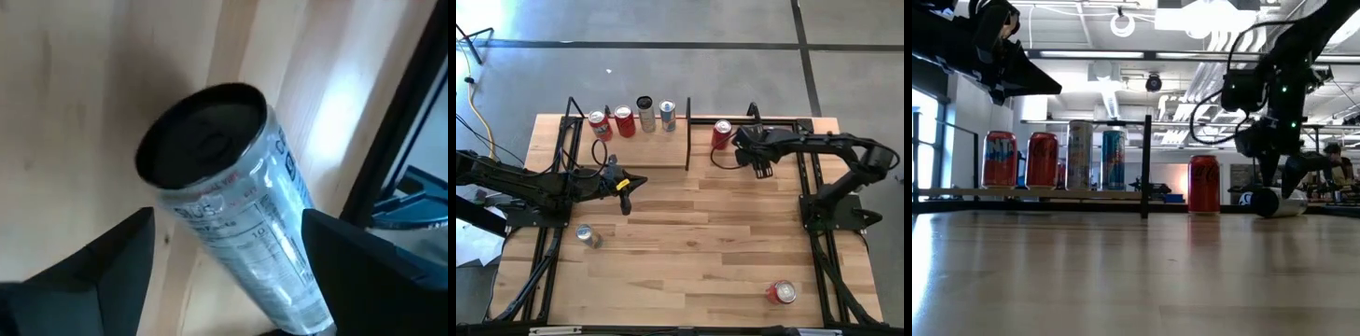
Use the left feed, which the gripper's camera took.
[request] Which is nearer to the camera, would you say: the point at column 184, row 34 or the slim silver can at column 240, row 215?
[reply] the slim silver can at column 240, row 215
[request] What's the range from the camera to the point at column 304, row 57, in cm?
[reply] 16.5 centimetres
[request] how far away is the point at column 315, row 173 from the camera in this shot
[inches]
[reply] 8.5 inches
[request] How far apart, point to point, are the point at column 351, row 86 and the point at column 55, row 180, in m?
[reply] 0.176 metres
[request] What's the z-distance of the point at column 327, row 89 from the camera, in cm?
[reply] 18.5 centimetres
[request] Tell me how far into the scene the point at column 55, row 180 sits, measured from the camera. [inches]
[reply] 5.0 inches
